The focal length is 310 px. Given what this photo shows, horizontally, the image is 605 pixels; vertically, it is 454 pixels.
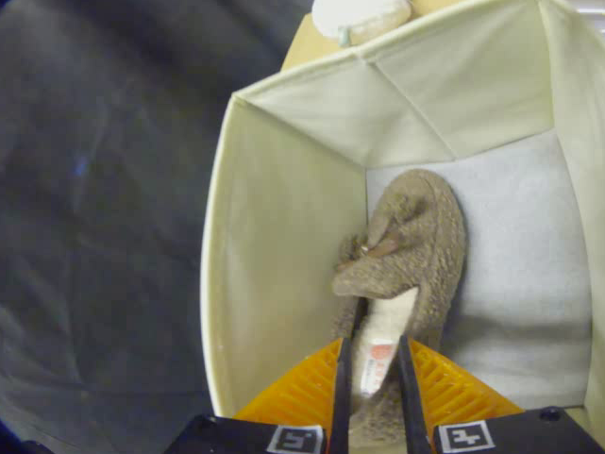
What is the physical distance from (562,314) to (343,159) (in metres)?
0.238

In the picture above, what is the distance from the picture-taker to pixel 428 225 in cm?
20.5

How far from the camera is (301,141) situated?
22.8 centimetres

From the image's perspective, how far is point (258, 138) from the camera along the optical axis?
193mm

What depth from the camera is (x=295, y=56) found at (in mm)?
511

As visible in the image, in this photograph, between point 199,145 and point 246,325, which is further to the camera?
point 199,145

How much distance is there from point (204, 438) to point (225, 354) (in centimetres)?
9.8

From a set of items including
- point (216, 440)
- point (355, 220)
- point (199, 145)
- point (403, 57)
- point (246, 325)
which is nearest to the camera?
point (216, 440)

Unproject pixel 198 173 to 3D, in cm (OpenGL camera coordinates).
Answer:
(-19.8, 11.2, -55.2)

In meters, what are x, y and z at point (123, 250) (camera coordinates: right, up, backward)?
(-0.305, -0.042, -0.456)

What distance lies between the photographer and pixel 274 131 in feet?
0.672

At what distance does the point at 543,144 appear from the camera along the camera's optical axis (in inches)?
7.10

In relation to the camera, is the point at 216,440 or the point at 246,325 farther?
the point at 246,325

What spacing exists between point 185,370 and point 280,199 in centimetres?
48.9

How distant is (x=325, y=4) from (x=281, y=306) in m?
0.416

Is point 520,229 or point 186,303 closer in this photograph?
point 520,229

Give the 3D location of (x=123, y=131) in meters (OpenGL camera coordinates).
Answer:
(-0.322, 0.181, -0.448)

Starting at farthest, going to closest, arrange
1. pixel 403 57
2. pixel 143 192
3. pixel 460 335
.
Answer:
pixel 143 192, pixel 460 335, pixel 403 57

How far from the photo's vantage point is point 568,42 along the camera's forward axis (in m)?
0.072

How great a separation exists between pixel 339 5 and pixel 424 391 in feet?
1.467

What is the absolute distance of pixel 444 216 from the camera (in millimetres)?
200

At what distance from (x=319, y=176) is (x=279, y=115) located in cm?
6.8

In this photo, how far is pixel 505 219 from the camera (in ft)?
0.656
